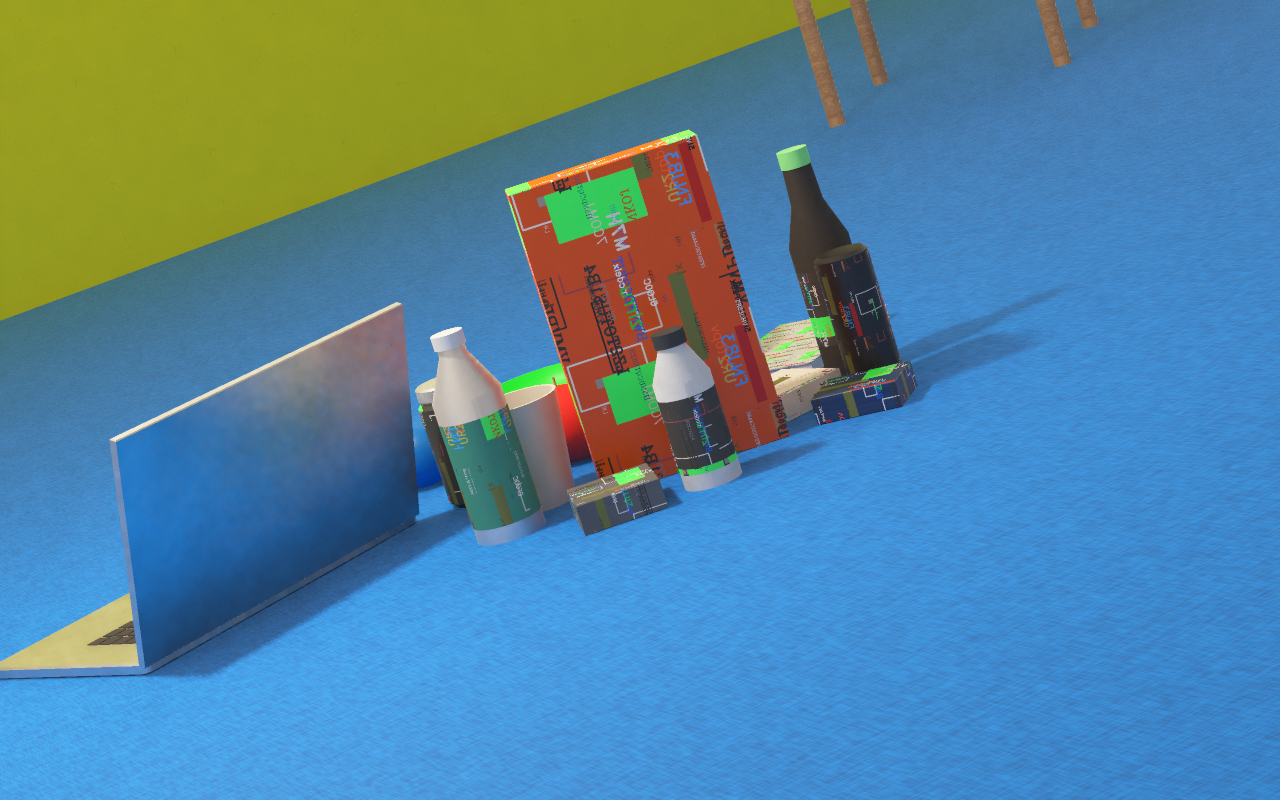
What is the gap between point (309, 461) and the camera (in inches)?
98.36

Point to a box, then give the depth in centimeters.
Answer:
(864, 393), 250.0 centimeters

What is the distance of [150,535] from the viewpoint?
2357mm

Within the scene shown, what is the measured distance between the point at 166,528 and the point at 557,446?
0.374 metres

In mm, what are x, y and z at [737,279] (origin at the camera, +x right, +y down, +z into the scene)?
(89, -109, 2486)

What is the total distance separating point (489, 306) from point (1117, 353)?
147.8cm

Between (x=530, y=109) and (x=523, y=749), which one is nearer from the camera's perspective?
(x=523, y=749)

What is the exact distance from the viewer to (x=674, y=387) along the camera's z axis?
7.880ft

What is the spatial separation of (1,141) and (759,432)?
10.883 feet

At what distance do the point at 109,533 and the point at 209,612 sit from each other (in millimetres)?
653

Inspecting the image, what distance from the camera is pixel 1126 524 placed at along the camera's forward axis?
1954 millimetres

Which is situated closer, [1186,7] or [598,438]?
[598,438]

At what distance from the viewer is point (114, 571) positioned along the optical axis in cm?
285.4

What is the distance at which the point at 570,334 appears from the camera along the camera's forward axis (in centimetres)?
247.8

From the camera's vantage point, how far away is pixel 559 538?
7.922 feet

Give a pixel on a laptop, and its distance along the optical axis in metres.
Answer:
(248, 500), 2.445 metres

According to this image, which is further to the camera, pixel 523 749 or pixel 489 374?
pixel 489 374

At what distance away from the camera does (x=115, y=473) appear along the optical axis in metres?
2.315

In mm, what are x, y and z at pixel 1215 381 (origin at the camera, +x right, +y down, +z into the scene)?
(473, -15, 2249)
